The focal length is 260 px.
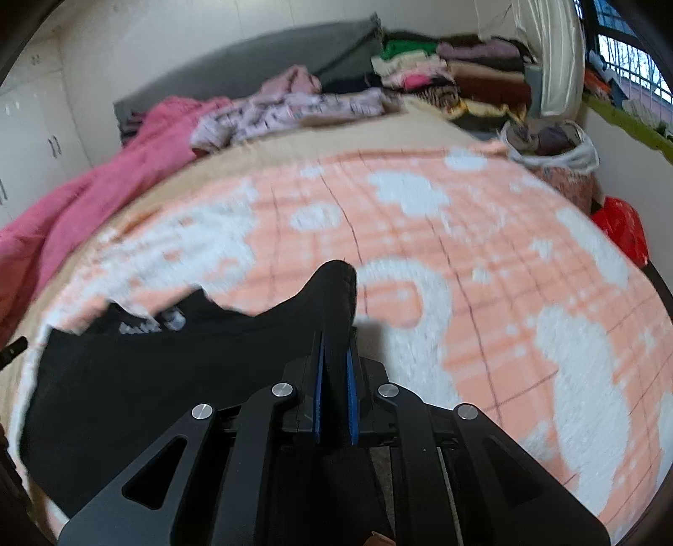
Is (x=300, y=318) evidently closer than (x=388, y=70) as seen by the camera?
Yes

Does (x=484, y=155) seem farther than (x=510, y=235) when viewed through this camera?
Yes

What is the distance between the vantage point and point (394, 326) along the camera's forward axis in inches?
6.92

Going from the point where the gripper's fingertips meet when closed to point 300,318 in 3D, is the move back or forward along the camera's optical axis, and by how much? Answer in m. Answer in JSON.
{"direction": "forward", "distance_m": 0.025}

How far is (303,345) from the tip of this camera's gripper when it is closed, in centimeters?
2.3

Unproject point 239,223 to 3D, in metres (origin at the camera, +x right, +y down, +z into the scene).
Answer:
(-0.123, -0.068, 0.314)

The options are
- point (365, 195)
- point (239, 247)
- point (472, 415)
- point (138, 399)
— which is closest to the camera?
point (472, 415)

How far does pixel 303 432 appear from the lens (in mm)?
60

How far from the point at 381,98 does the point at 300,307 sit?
76.9 cm

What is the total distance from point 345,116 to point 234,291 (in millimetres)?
649

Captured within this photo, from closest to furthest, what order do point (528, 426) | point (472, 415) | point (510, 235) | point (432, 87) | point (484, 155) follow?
point (472, 415) → point (528, 426) → point (510, 235) → point (484, 155) → point (432, 87)

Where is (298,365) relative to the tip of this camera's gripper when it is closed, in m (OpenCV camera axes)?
(-0.014, -0.004, -0.039)

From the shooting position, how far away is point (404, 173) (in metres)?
0.36

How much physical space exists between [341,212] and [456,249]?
14.0 cm

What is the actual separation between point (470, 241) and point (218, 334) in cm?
23.9

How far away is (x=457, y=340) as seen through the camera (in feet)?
0.52

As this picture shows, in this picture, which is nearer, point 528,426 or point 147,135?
point 528,426

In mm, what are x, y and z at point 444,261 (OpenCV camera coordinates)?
(98, -13, 214)

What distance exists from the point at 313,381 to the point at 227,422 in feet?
0.10

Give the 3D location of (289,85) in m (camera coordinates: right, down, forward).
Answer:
(-0.256, -1.075, 1.150)

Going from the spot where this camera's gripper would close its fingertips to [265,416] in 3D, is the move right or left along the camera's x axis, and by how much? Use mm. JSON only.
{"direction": "left", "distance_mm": 20}

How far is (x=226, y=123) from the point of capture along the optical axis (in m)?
0.70

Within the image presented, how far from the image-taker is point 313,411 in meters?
0.07

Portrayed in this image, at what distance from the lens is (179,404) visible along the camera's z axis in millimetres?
130

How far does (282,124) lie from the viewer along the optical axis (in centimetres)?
67.9

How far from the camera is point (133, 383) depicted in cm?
14.2

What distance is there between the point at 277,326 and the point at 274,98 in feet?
3.07
